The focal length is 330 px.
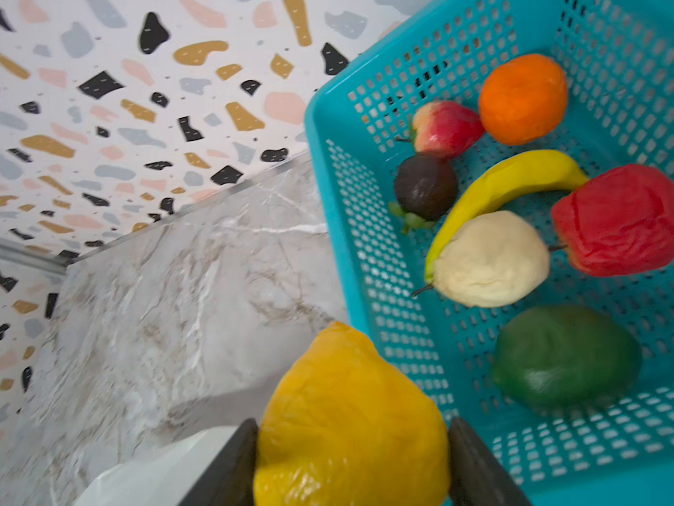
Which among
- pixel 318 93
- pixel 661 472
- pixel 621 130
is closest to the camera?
pixel 661 472

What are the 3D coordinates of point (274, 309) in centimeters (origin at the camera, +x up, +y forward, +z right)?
(-6.4, 40.8, -7.5)

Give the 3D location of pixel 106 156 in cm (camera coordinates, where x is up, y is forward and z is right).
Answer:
(13.9, 51.8, -35.0)

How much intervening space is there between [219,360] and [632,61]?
486mm

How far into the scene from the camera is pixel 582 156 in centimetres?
28.0

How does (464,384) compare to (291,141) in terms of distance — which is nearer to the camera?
(464,384)

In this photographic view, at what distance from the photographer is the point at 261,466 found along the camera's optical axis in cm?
8.3

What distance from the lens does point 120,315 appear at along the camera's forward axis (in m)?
0.584

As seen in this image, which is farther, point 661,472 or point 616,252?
point 616,252

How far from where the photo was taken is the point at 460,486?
0.081 metres

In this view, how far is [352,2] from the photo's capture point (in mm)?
331

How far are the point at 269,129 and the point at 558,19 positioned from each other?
0.355m

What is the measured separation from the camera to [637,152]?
241mm

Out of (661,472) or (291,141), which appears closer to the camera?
(661,472)

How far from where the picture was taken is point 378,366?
9.6 centimetres

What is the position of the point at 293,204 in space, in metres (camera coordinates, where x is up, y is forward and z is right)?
(0.063, 0.456, -0.058)

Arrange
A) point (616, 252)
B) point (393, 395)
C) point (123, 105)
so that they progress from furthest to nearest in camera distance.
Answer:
point (123, 105)
point (616, 252)
point (393, 395)

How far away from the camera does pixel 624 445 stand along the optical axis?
0.155 meters

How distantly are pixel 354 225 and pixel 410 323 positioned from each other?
0.089 meters

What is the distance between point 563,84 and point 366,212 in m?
0.197

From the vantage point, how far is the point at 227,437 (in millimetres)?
319

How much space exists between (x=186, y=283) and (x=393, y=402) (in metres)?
0.496
